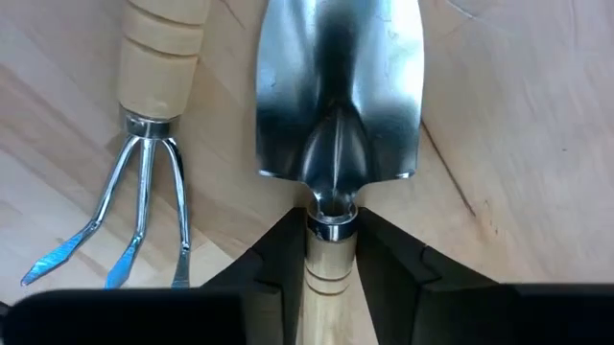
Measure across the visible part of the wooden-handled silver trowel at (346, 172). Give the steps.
Physical size ≈ 4.2 cm
Edge pixels: (260, 172), (413, 172)
Apparent size = 413 - 260 = 153 px
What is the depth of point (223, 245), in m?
0.109
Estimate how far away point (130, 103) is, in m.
0.076
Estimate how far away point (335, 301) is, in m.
0.101
